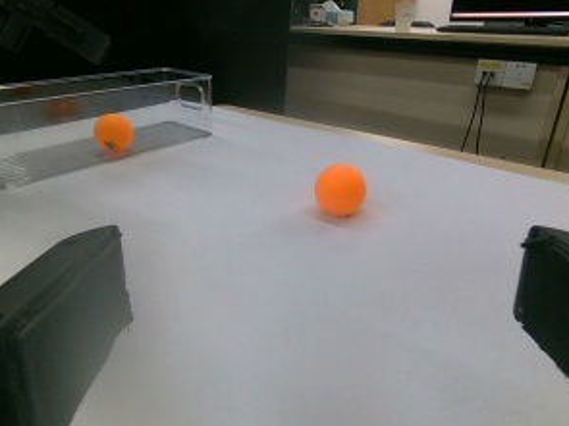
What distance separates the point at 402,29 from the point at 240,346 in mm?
1661

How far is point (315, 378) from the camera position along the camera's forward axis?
185 millimetres

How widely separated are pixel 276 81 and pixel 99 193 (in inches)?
41.48

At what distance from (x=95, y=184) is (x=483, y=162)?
16.38 inches

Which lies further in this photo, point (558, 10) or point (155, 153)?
point (558, 10)

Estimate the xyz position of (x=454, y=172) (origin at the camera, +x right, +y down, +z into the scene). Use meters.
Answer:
(0.165, -0.039, 0.410)

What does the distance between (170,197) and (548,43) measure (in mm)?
1367

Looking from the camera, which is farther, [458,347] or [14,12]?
[14,12]

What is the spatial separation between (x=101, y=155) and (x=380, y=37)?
4.631 feet

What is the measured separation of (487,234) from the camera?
0.994 feet

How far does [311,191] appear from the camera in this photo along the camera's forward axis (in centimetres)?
36.9

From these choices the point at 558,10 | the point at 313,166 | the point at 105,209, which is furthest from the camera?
the point at 558,10

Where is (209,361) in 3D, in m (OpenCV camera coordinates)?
(-0.035, 0.069, 0.194)

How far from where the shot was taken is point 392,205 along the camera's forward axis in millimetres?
347

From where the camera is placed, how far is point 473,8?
5.507 feet

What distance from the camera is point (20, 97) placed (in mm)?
421

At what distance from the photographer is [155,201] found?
0.352 metres

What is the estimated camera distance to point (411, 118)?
1.638 m

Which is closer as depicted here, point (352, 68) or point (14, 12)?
point (14, 12)

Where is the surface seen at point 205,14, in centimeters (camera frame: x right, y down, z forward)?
(-20.2, -50.8, 106.6)

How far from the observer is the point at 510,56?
1357 mm

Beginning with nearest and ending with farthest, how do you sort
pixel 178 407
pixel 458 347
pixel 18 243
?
pixel 178 407 < pixel 458 347 < pixel 18 243

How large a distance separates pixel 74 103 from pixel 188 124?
137 millimetres
